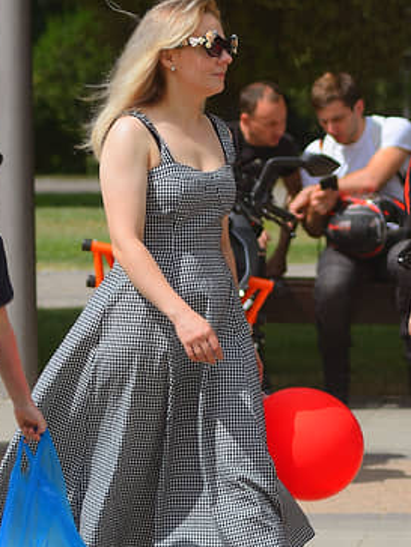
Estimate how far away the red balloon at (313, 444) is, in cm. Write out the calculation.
Endpoints: (313, 388), (313, 501)
Real size ≈ 29.0 cm
Size in pixels = 501 − 388 = 113 px
Focal length ≈ 3870 px
Distance = focal length × real size / size in pixels = 3870 × 29.0 / 113 = 993.2 cm
